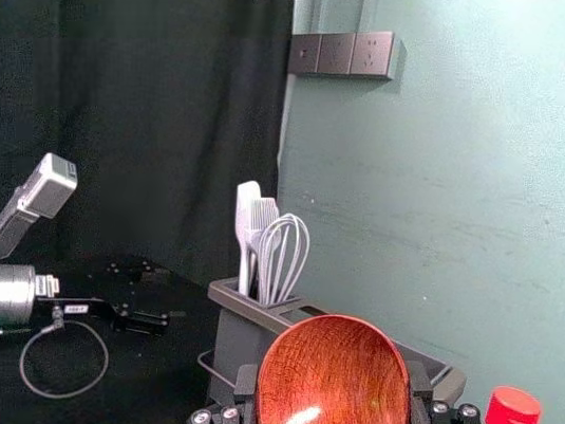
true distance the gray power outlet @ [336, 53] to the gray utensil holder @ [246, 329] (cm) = 70
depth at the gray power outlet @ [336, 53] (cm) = 89
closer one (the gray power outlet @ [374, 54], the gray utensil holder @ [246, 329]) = gray utensil holder
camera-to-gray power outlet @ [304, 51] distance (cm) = 94
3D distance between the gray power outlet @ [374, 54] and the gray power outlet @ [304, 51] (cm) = 18
